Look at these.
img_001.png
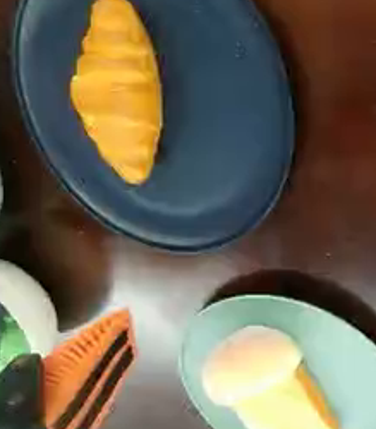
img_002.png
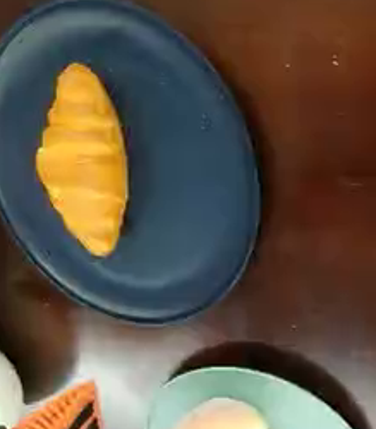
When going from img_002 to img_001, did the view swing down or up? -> Down.
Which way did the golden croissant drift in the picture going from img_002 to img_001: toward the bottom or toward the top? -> Toward the top.
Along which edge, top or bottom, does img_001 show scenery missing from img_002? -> Bottom.
